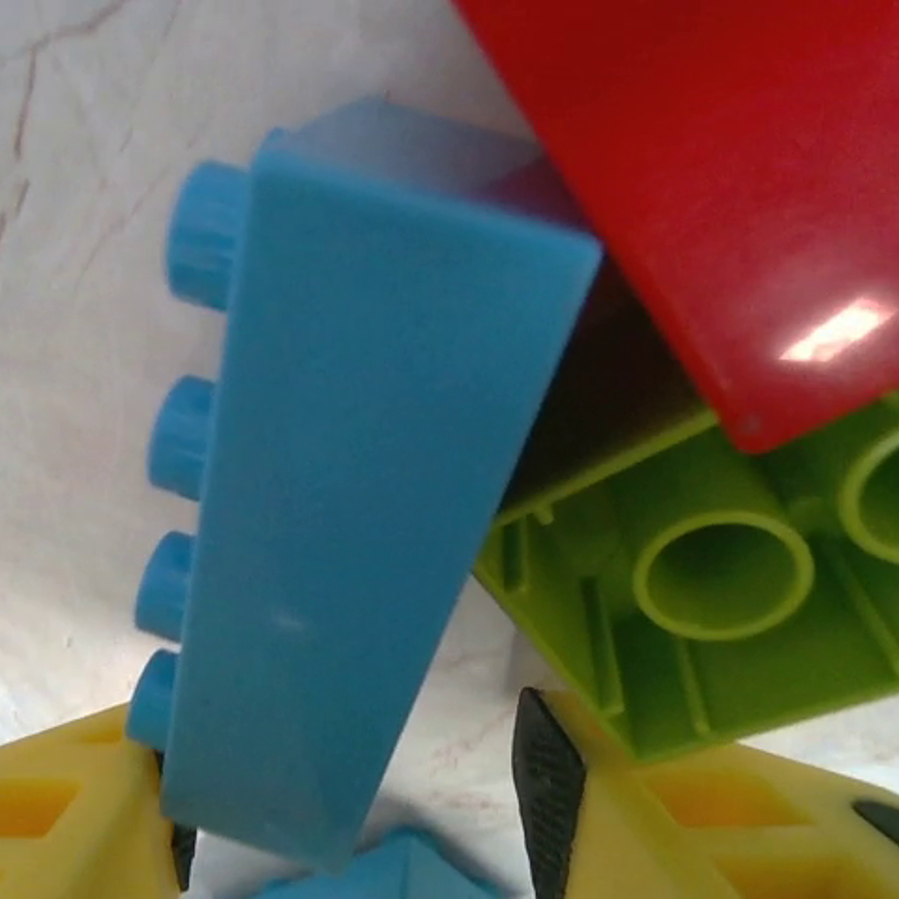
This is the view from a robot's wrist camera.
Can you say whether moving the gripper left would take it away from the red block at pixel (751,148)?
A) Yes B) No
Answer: A
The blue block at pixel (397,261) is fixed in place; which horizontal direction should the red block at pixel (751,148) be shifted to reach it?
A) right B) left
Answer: B
